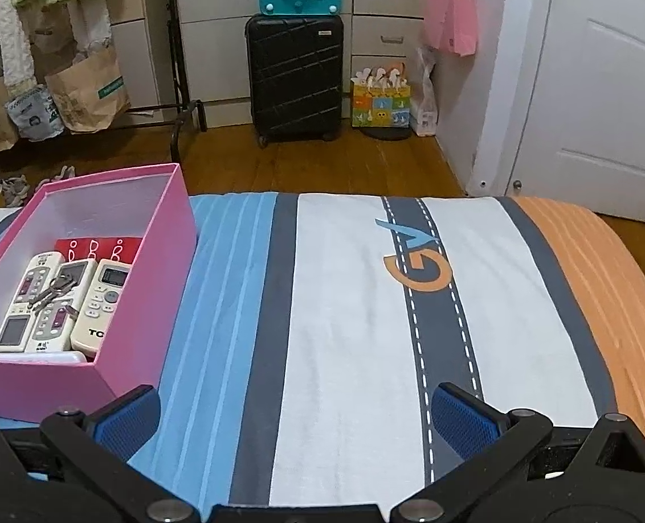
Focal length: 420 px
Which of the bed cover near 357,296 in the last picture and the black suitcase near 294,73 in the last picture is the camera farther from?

the black suitcase

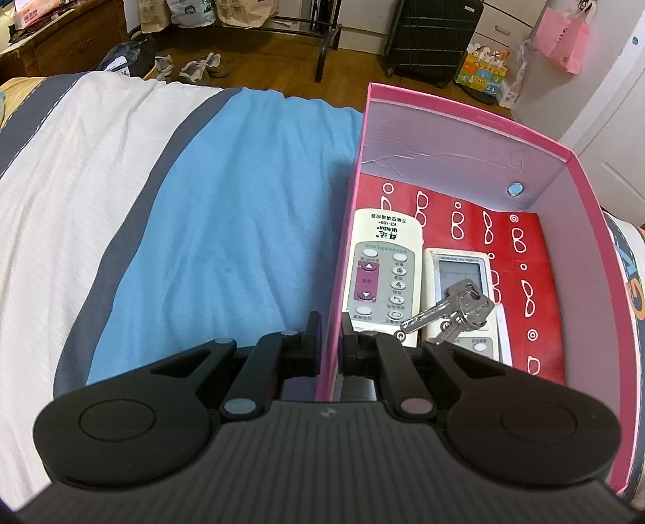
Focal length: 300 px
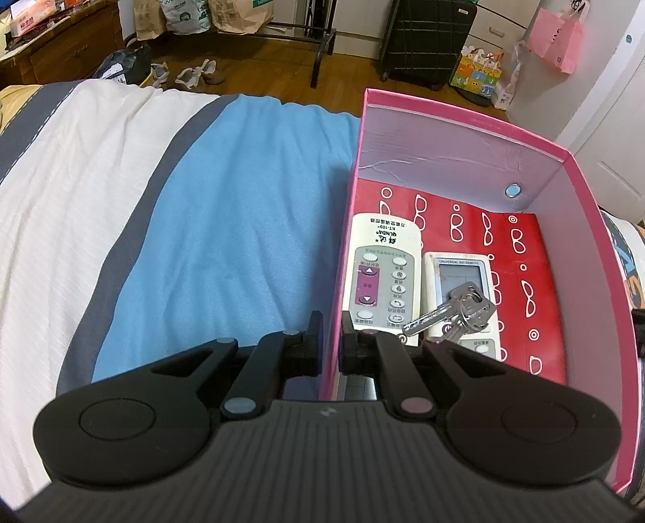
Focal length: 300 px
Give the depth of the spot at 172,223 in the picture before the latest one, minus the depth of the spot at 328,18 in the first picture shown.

-112 centimetres

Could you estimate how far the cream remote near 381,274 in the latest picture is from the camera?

19 centimetres

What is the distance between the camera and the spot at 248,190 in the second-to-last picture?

26 centimetres

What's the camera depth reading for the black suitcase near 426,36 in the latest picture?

102 centimetres

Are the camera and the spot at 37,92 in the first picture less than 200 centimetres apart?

yes

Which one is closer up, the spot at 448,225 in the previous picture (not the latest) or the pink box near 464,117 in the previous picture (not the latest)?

the pink box near 464,117 in the previous picture (not the latest)

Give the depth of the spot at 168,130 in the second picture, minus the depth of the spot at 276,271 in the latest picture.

6 centimetres

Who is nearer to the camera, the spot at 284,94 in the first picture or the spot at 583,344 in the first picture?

the spot at 583,344 in the first picture

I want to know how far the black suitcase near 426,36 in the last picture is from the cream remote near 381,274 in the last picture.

132 centimetres

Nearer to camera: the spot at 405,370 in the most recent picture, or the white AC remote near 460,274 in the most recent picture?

the spot at 405,370 in the most recent picture

